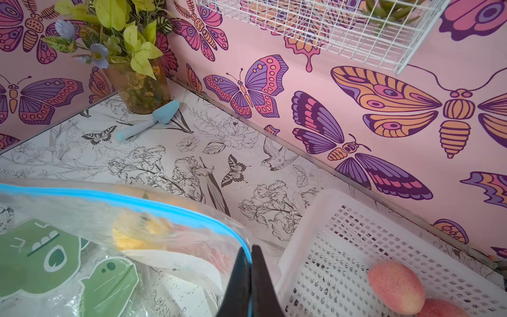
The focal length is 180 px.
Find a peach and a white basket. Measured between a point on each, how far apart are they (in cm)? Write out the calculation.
Peach: at (395, 283), depth ≈ 29.1 cm
White basket: at (344, 237), depth ≈ 37.3 cm
Difference in the image plane ≈ 5.3 cm
Depth difference = 37.3 − 29.1 = 8.2 cm
Straight-line distance = √(difference in the image plane² + depth difference²) = √(5.3² + 8.2²) = 9.8 cm
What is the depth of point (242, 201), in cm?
42.8
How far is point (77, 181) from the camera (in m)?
0.44
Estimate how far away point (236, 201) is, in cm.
42.7
